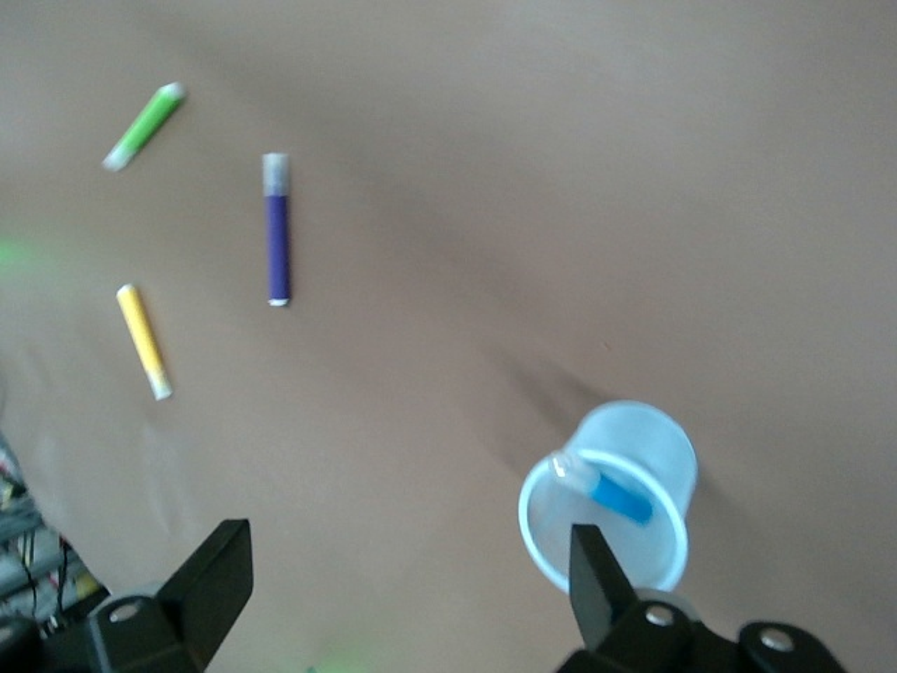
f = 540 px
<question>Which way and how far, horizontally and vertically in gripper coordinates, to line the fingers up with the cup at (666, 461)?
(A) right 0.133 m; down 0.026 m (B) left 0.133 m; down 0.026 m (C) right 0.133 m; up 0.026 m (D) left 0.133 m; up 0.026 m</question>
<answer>A</answer>
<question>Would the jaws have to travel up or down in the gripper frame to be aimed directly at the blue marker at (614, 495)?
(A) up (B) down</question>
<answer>B</answer>
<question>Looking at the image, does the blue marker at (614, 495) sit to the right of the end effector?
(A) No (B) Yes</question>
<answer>B</answer>
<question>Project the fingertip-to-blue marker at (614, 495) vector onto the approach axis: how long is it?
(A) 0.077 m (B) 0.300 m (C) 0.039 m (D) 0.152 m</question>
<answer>D</answer>
